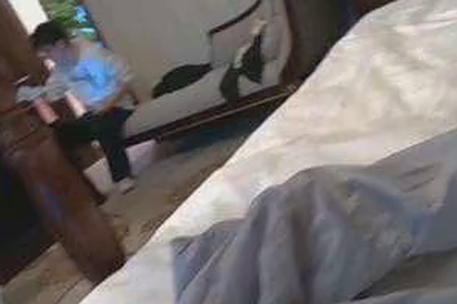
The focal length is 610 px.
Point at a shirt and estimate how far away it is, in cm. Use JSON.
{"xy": [93, 79], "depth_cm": 397.0}
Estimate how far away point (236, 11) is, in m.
4.06
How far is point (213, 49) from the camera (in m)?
4.22
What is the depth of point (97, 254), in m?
1.06
